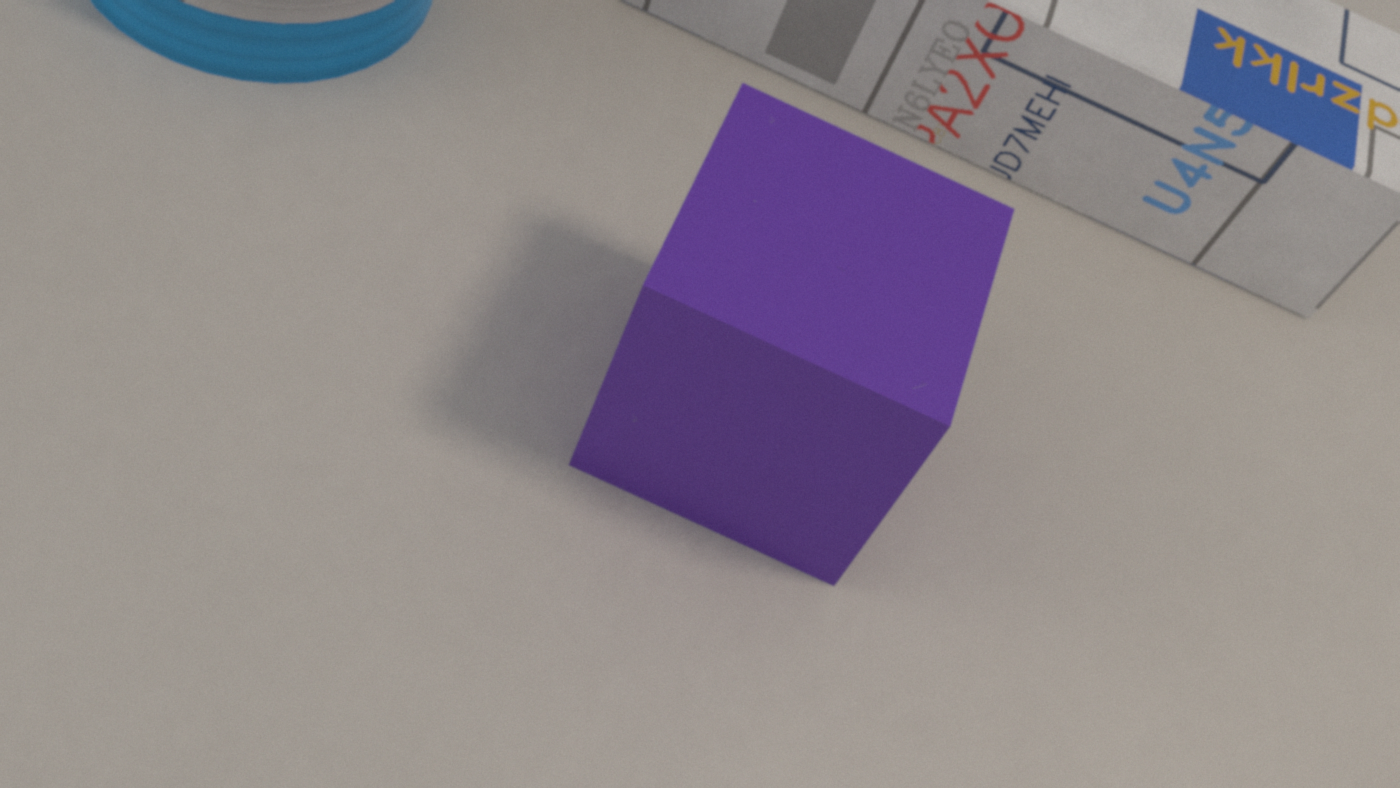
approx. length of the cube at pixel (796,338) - 3 inches
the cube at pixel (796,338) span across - 2 inches
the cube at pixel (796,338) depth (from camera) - 9 inches
